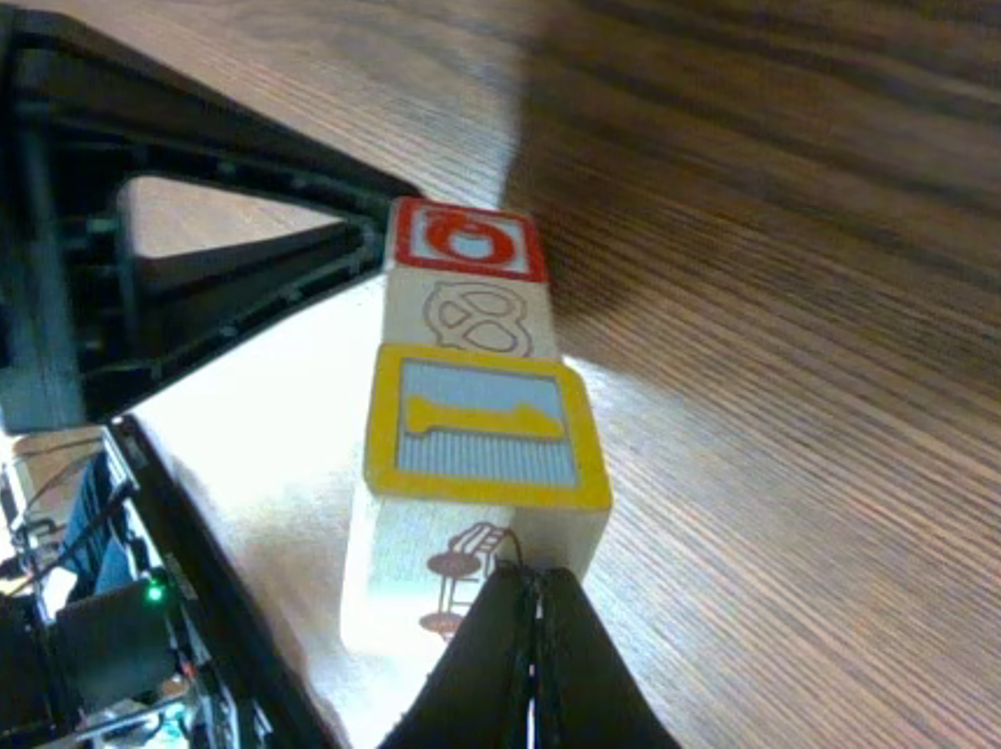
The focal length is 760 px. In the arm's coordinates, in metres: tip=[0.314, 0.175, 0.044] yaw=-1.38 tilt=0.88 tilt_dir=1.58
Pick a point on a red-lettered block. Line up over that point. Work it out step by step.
Red-lettered block: at (449, 236)
Where the gripper would land: (778, 471)
Gap right in the image ≈ -0.057 m
Gap up in the image ≈ 0.036 m
Image right, in the arm's axes = (cos(yaw), sin(yaw)) = (cos(-1.38), sin(-1.38)) = (0.190, -0.982)
Image up, in the arm's axes = (-sin(yaw), cos(yaw)) = (0.982, 0.190)
Move = gap right · image right + gap up · image up = -0.057 · (0.190, -0.982) + 0.036 · (0.982, 0.190) = (0.025, 0.063) m
Goal = tip + move = (0.314, 0.175) + (0.025, 0.063) = (0.339, 0.238) m
Distance to move = √(0.025² + 0.063²) = 0.068 m
Already lined up (within 0.02 m)? 0.068 ≥ 0.02, so no
